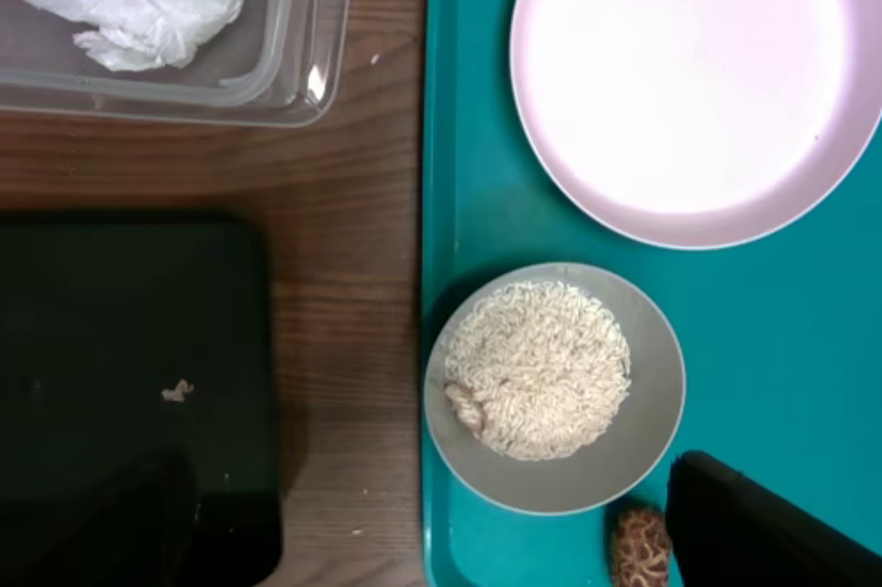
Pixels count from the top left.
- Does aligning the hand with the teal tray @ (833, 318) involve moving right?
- Yes.
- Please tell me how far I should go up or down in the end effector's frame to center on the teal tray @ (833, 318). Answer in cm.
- Down 8.9 cm.
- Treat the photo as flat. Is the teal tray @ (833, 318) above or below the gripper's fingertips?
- Above.
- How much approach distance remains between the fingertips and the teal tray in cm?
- 20.0 cm.
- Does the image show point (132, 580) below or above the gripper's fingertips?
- Below.
